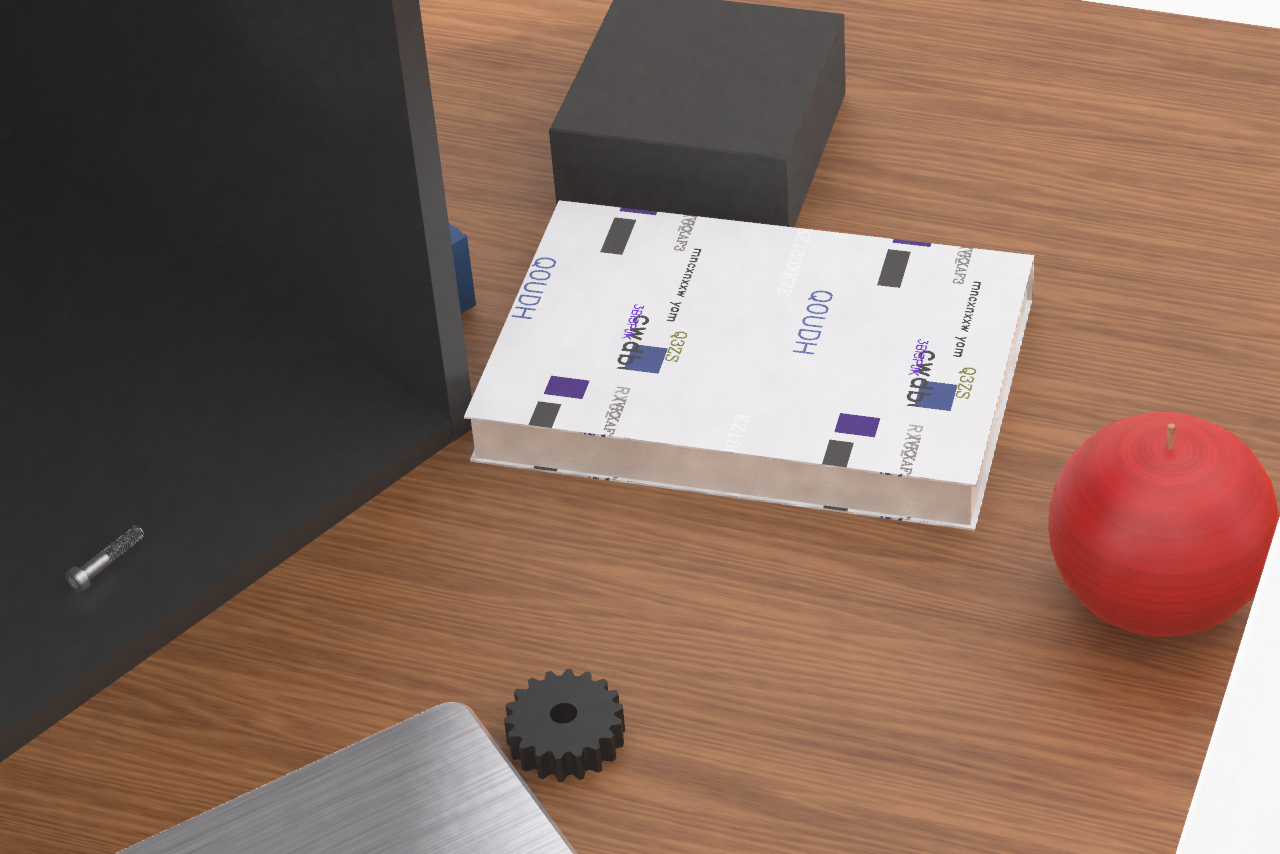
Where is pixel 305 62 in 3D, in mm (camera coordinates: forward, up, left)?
(1082, 133, 122)

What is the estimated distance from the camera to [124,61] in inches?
46.72

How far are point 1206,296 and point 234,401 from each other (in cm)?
39.1

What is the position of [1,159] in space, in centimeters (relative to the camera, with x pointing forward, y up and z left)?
(128.9, 11.6, 27.8)

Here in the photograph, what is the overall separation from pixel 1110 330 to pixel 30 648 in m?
0.439

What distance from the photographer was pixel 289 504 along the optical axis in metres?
1.119

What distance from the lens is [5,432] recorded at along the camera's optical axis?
115.8 centimetres

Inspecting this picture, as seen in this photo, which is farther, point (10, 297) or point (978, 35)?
point (978, 35)

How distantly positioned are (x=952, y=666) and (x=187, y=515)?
0.964 ft

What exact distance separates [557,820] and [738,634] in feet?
0.345

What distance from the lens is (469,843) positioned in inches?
39.07

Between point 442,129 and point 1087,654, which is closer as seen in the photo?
point 1087,654

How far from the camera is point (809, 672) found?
3.464 feet

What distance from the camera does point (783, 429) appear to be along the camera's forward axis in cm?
111.5

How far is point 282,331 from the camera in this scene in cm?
119.3

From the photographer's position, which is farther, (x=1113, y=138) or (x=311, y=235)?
(x=1113, y=138)

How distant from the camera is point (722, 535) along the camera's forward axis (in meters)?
1.109
